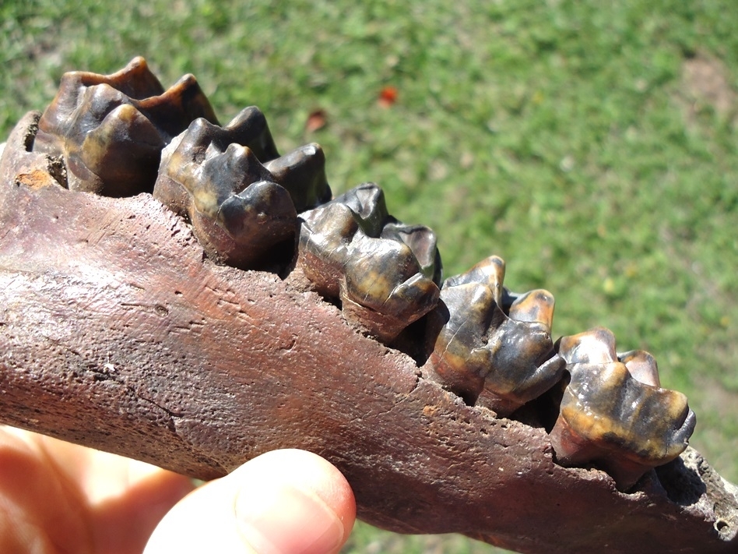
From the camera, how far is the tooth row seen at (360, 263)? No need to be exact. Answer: 0.16 metres
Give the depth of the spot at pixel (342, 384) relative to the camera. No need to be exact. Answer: 0.16 metres
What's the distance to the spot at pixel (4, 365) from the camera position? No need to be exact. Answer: 0.16 metres
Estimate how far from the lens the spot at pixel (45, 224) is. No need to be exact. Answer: 0.17 metres
